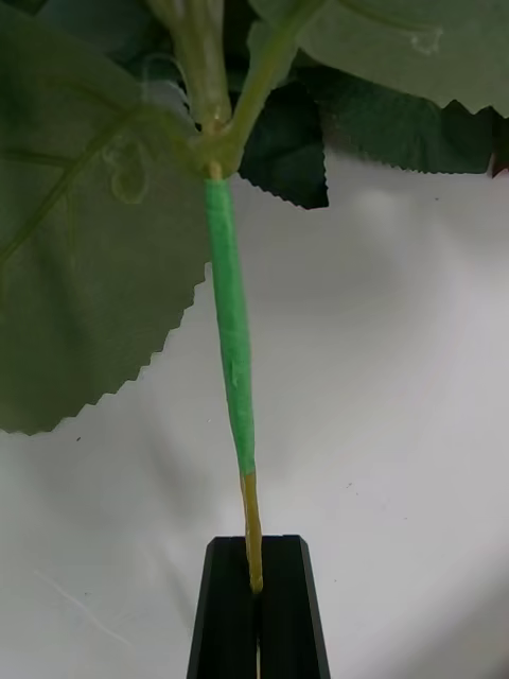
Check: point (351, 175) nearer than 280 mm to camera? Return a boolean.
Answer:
True
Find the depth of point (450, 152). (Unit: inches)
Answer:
4.7 in
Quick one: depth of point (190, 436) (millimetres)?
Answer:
114 mm
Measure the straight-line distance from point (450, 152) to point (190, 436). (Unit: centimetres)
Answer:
11.0 cm
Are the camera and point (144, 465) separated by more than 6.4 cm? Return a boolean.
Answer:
True
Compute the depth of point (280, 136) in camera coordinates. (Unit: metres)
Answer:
0.111 m
